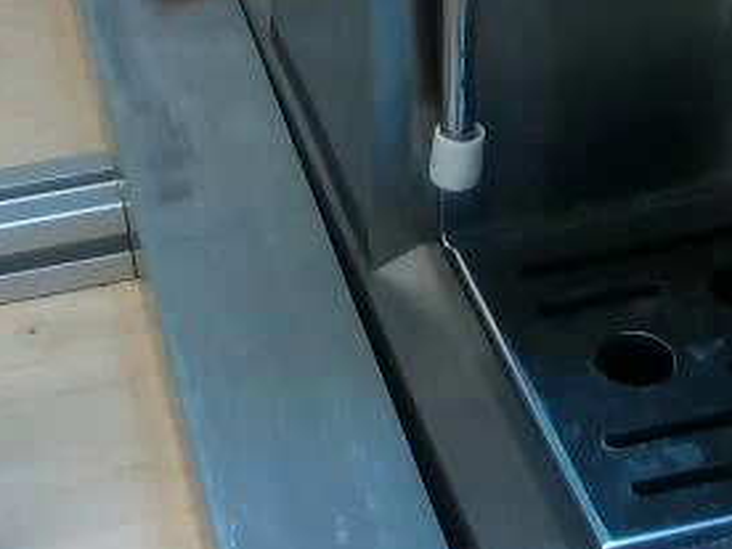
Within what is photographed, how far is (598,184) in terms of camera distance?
43.0 cm

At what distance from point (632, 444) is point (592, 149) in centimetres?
8.8

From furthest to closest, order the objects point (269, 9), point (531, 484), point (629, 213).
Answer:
point (269, 9) → point (629, 213) → point (531, 484)

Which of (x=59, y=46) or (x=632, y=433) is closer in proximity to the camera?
(x=632, y=433)

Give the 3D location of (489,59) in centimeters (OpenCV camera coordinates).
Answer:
(2.9, -5.1, 39.6)

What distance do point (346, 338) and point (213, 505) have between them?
63mm

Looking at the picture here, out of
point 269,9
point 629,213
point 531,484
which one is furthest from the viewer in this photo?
point 269,9

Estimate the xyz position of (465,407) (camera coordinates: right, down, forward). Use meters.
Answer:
(0.024, 0.032, 0.384)

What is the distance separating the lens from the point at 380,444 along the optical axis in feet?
1.237

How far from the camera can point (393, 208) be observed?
0.416 meters

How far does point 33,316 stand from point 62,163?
0.048m

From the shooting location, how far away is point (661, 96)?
1.373ft

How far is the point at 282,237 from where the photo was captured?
17.16 inches

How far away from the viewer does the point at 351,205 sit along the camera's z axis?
437 mm

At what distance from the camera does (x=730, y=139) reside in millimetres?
434

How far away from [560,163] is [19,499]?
0.171 meters

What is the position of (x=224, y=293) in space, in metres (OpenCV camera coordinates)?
(-0.037, 0.005, 0.419)

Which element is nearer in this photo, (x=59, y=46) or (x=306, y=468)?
(x=306, y=468)

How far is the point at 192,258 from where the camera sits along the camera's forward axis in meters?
0.430

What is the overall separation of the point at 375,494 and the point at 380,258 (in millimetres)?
80

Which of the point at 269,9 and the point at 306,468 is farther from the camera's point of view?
the point at 269,9

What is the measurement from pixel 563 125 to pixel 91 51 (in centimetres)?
16.9

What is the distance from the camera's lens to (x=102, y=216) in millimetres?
482
